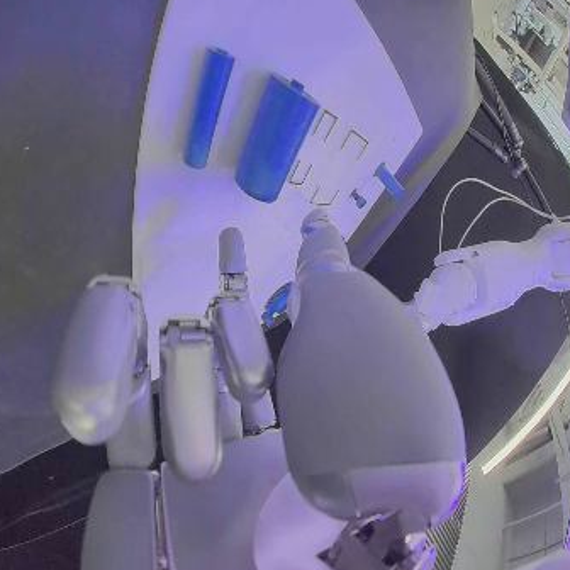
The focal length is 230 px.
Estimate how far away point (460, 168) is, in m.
0.547
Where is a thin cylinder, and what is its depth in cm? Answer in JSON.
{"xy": [206, 106], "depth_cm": 9.2}
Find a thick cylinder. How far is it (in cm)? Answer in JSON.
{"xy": [273, 138], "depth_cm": 12.3}
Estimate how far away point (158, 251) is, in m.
0.157
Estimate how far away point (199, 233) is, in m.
0.173
